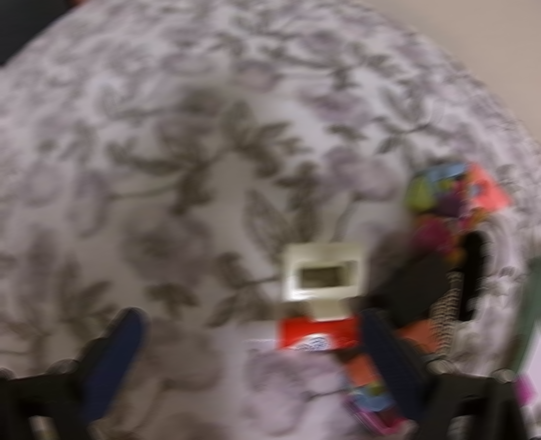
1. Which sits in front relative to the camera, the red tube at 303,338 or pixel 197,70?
the red tube at 303,338
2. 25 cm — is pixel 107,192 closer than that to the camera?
yes
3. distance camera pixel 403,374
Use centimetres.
6.9 cm
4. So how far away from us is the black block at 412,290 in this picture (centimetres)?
14.5 cm
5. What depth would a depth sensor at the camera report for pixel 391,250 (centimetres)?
19.0 cm
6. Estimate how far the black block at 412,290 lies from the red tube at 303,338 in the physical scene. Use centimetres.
7.4 cm
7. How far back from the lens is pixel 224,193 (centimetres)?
19.4 cm
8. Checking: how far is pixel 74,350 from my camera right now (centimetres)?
14.5 cm
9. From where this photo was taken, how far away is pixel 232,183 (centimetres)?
19.7 cm
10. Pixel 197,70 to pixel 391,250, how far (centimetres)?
24.7 cm
